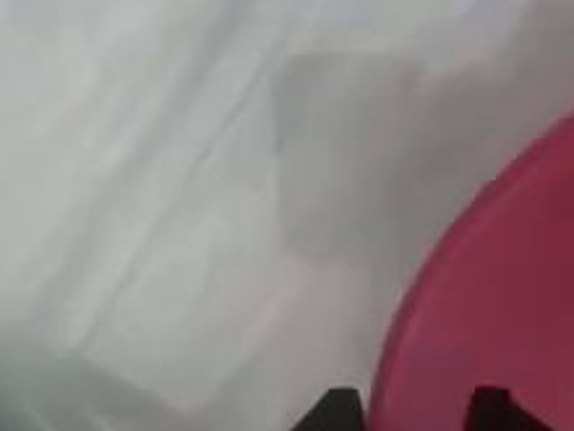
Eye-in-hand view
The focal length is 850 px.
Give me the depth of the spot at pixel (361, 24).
Around 11.4 cm.
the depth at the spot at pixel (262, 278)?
Depth: 12.9 cm.
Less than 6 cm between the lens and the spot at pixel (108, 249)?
nope
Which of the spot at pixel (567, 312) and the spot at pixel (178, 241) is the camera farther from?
The farther one is the spot at pixel (178, 241).
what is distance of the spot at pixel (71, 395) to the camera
The depth is 14.8 cm.
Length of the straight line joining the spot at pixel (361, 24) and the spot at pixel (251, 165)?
Estimated: 2.6 cm.
